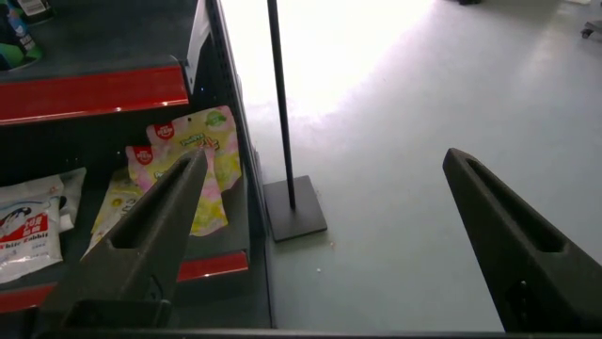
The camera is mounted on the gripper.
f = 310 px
Q: I'm trying to figure out if the point at (65, 219) or the point at (62, 61) is closer to the camera. Which?
A: The point at (62, 61).
Q: Figure out whether the point at (549, 132) or the point at (308, 236) is nearer the camera.
A: The point at (308, 236).
Q: How far does the point at (445, 124) sit from the point at (62, 61) in centimeters?
A: 170 centimeters.
Q: Which would the camera see as farther away: the point at (420, 258) or the point at (337, 169)?
A: The point at (337, 169).
